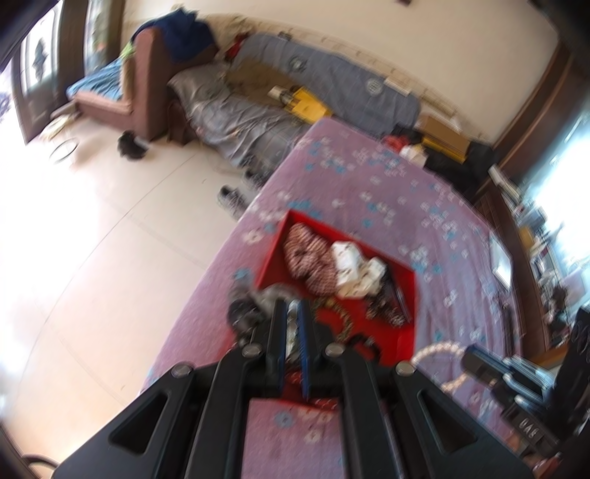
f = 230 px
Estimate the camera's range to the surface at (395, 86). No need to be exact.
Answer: It's roughly 1.23 metres from the lens.
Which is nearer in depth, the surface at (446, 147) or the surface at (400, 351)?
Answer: The surface at (400, 351), it seems.
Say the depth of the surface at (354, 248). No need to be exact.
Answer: Its depth is about 0.31 metres.
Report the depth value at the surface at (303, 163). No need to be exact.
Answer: It's 0.45 metres away.
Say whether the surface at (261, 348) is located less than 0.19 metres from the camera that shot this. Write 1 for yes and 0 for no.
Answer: 1
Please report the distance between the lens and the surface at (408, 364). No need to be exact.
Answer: Close to 0.07 metres.
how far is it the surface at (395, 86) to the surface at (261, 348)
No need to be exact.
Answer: Somewhere around 1.83 metres.
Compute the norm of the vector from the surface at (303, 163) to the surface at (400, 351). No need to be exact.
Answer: 0.39 metres or so.
